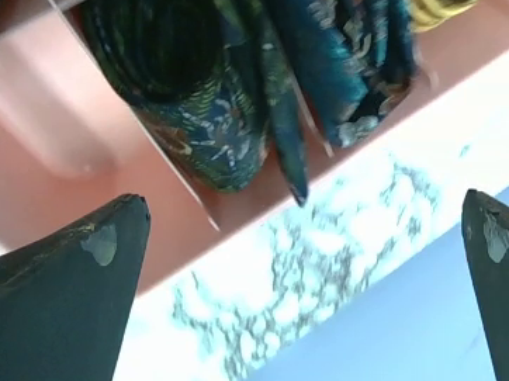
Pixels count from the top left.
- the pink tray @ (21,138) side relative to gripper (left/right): Left.
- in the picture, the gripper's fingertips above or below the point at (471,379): Above.
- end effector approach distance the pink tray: 0.08m.
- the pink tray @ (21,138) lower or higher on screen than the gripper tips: Higher.
